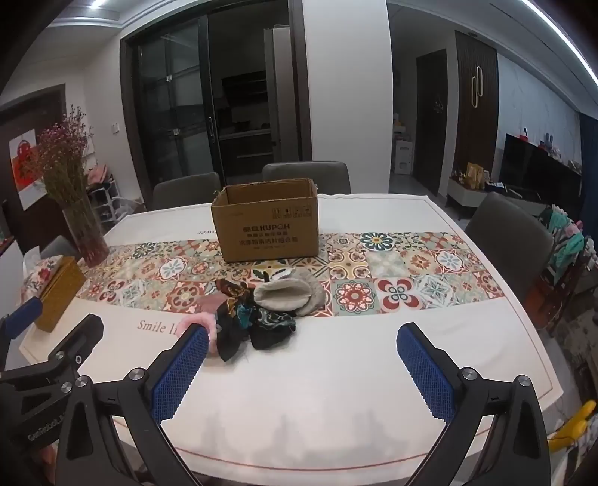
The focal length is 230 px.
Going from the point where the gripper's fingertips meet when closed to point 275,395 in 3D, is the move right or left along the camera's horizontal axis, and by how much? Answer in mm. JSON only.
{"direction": "left", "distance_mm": 40}

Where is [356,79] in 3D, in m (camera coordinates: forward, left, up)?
(1.182, -0.363, 1.206)

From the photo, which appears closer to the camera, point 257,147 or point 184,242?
point 184,242

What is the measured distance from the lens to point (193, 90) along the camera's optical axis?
1.296 m

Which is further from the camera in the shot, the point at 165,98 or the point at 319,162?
the point at 165,98

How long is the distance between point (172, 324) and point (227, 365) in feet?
0.531

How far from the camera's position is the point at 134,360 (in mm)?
320

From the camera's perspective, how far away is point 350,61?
1103 millimetres

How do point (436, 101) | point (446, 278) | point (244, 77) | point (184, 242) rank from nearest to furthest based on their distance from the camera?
point (446, 278) → point (184, 242) → point (436, 101) → point (244, 77)

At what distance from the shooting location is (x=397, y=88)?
2.925m

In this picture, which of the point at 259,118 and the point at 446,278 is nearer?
the point at 446,278

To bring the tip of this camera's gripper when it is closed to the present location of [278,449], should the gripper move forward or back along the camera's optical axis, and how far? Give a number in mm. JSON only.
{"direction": "forward", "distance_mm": 94}

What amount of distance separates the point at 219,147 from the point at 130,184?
0.963 meters

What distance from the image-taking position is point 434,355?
7.4cm

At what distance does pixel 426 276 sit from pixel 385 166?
53.27 inches

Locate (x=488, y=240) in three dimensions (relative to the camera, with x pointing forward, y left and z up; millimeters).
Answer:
(583, -619, 56)

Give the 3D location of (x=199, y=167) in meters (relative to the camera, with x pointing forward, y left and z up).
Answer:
(1.713, 0.874, 0.767)

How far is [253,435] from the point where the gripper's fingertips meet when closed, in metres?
0.242

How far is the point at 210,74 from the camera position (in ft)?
4.061

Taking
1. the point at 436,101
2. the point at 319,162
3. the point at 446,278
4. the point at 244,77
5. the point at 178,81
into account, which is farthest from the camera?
the point at 244,77

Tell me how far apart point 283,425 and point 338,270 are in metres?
0.339

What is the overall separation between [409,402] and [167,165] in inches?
87.66

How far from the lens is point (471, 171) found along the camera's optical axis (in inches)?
75.62

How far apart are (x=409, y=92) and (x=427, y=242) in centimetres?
371.2

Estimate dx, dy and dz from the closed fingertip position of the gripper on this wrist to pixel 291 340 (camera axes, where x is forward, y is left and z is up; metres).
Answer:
(0.241, 0.019, -0.102)

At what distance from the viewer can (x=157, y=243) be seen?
26.12 inches

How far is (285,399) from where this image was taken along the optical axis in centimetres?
28.5
